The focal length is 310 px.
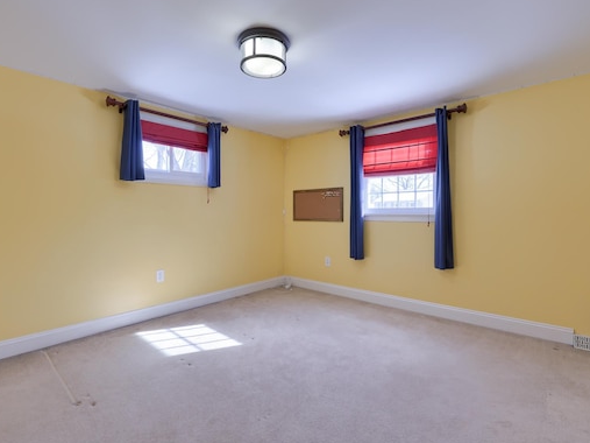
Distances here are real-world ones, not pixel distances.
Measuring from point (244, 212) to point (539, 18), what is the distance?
10.9ft

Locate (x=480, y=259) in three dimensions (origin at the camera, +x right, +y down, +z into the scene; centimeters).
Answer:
(183, 38, 318)

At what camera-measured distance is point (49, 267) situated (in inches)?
100

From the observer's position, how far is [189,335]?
2.81 metres

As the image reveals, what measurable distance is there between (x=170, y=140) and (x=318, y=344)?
255 centimetres

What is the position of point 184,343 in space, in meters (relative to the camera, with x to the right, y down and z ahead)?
(-0.95, 1.05, 2.64)

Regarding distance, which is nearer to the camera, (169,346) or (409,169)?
(169,346)

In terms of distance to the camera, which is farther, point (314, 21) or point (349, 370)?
point (349, 370)

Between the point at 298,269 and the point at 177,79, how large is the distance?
9.89 ft

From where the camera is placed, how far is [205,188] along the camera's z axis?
3732 millimetres

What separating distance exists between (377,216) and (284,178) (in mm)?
1620

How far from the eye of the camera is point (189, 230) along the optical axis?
3.58 m

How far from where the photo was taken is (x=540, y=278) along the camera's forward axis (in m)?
2.87

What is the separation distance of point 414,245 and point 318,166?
1.69 meters

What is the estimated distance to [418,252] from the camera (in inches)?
140

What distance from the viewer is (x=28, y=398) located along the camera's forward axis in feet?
5.93

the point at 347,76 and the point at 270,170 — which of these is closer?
the point at 347,76

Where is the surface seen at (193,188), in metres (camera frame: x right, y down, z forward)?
(-1.20, -0.39, 3.62)

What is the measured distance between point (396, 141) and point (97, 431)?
3.63 metres

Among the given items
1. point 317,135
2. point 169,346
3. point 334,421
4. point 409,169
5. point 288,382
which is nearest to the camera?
point 334,421

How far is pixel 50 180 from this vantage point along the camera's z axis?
8.33ft

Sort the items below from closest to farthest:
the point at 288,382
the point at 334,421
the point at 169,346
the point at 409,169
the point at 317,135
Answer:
the point at 334,421 → the point at 288,382 → the point at 169,346 → the point at 409,169 → the point at 317,135

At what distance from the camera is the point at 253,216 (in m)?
4.36
